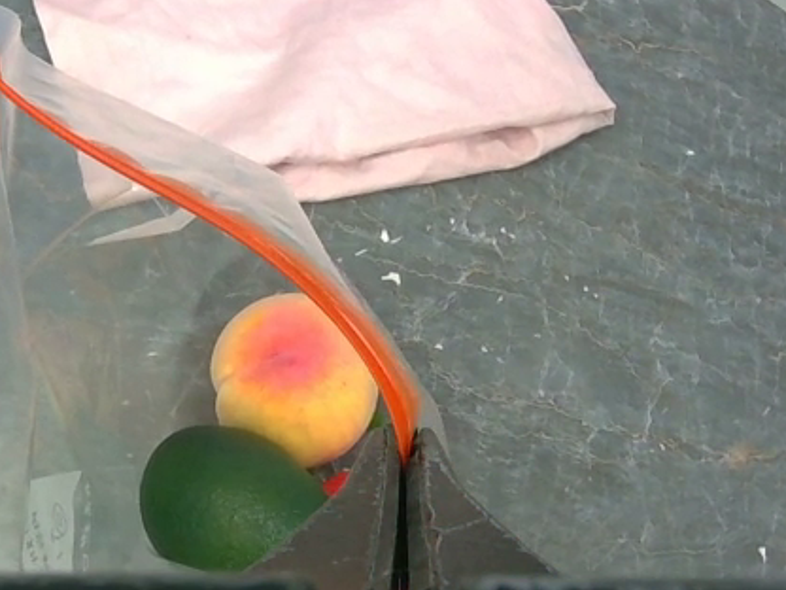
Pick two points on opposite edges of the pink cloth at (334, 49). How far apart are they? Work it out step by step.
True size ~ 30.1 cm
Edges: (50, 49), (575, 49)
Apparent size = 575 - 50 = 525 px
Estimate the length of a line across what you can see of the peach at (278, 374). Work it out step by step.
True size ~ 7.8 cm
Edges: (229, 322), (347, 449)
Apparent size = sqrt((347 - 229)**2 + (449 - 322)**2) = 173 px
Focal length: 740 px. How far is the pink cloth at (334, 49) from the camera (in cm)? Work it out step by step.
Distance = focal length * true size / apparent size = 740 * 30.1 / 525 = 42.4 cm
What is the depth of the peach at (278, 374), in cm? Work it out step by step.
Distance = focal length * true size / apparent size = 740 * 7.8 / 173 = 33.4 cm
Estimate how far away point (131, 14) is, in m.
0.398
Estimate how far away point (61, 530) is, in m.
0.349
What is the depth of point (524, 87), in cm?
43.3
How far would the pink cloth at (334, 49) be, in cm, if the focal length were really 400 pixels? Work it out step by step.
Distance = focal length * true size / apparent size = 400 * 30.1 / 525 = 22.9 cm
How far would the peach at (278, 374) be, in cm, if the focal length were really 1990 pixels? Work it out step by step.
Distance = focal length * true size / apparent size = 1990 * 7.8 / 173 = 89.7 cm
